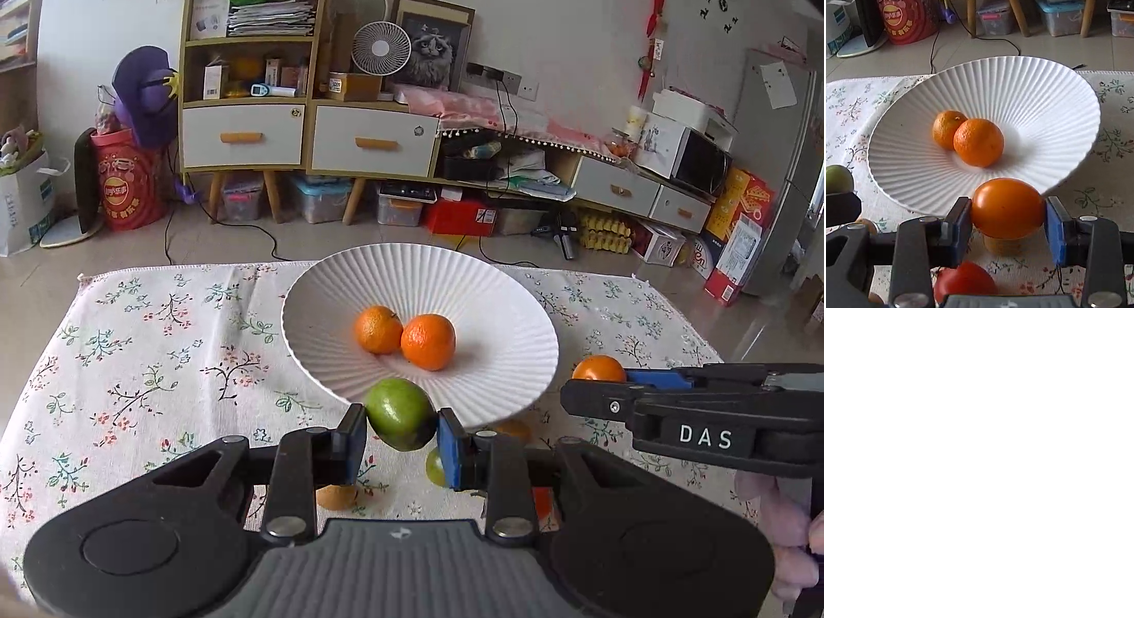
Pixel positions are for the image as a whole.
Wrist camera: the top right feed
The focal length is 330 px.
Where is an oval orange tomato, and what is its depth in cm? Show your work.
Pixel: (1008, 207)
Endpoints: (1008, 178), (1008, 240)
Size in pixels = 240 − 178 = 62 px
Actual size ≈ 2.6 cm
Depth = focal length × actual size ÷ size in pixels = 330 × 2.6 ÷ 62 = 13.8 cm
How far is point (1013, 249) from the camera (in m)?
0.214
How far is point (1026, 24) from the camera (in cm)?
119.2
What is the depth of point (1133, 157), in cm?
27.9
